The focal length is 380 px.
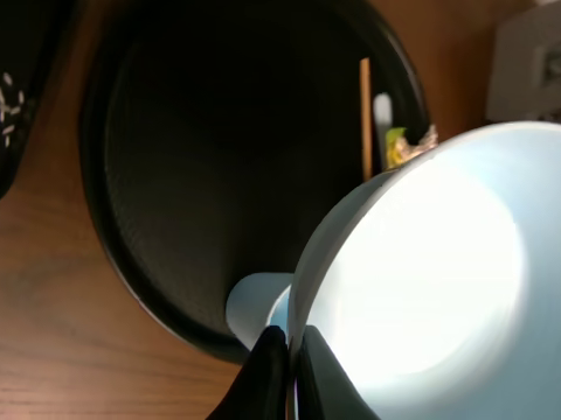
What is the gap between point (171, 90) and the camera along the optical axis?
0.938ft

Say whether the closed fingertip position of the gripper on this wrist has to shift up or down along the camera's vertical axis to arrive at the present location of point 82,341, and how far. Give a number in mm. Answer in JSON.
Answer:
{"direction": "down", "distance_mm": 56}

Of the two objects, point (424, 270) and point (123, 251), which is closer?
point (424, 270)

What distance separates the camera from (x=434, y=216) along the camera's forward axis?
0.127 metres

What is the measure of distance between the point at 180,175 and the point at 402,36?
30.8 cm

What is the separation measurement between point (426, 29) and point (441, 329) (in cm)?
42.4

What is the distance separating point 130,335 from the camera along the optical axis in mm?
278

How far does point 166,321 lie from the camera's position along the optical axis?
0.273m

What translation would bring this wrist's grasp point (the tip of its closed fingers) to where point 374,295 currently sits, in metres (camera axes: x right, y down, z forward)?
(0.031, -0.004, 0.035)

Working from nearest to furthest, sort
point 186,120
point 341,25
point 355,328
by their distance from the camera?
point 355,328
point 186,120
point 341,25

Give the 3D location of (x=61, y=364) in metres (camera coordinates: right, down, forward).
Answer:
(-0.146, 0.103, 0.254)

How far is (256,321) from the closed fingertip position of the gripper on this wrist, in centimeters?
16.7

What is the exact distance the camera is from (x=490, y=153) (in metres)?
0.106

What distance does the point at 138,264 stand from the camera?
27.5 cm

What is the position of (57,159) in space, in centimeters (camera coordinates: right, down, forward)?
(-14.5, -3.3, 25.1)

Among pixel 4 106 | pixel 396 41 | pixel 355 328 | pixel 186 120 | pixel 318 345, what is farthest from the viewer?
pixel 396 41

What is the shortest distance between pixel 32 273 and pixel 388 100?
1.163 ft

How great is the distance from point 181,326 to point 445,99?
1.354ft

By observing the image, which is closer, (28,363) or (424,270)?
(424,270)

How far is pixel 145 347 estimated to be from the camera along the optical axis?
28.4 cm

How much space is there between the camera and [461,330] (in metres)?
0.141

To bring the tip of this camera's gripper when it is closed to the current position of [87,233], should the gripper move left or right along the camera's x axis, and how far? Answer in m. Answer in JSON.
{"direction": "left", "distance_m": 0.133}

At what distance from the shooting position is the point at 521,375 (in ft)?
0.441

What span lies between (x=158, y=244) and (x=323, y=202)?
160mm

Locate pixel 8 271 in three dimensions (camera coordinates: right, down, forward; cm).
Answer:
(-16.8, 3.8, 23.8)

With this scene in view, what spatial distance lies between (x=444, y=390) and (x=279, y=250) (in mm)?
213

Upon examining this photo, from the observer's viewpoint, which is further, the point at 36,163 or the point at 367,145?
the point at 367,145
